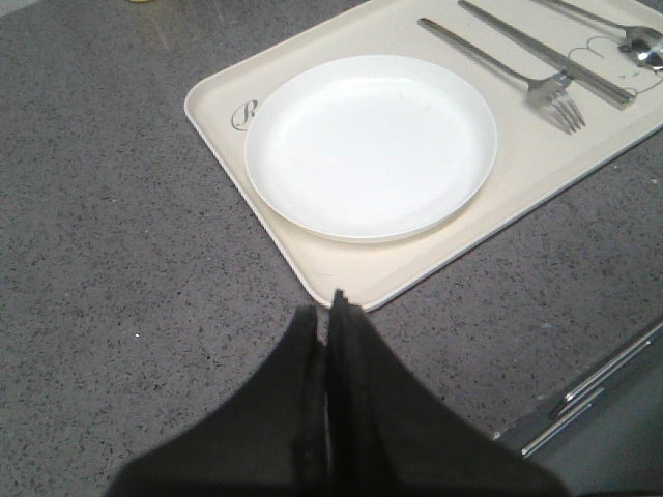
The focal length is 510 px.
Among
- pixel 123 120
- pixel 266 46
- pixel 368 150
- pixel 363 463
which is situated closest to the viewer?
pixel 363 463

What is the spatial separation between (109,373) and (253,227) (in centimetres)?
12.9

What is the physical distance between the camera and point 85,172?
41.5 centimetres

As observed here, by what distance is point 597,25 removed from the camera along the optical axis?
0.441 meters

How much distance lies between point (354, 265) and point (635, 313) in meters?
0.165

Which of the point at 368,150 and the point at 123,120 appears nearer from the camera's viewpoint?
the point at 368,150

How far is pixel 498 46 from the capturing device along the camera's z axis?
0.443 metres

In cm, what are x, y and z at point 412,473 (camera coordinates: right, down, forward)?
(0.9, 2.7, 5.6)

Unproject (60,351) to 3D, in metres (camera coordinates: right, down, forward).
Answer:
(-0.171, 0.079, 0.322)

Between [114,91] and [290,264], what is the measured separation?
0.276m

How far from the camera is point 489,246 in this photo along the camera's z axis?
0.330 metres

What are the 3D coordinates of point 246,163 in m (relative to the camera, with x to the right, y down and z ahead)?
(-0.063, -0.045, 0.369)

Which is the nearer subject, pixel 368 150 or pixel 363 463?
pixel 363 463

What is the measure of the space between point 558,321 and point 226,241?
219 mm

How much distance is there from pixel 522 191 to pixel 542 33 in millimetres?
179

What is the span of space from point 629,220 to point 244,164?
27.1 centimetres

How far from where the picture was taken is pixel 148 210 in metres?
0.383

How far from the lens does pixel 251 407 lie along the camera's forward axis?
7.1 centimetres

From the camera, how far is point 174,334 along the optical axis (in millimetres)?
320

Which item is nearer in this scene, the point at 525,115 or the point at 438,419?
the point at 438,419

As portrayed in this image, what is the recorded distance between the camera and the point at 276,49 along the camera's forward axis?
1.520 ft

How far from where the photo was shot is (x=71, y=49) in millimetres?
524

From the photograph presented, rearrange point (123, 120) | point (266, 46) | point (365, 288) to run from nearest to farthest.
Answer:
point (365, 288), point (123, 120), point (266, 46)
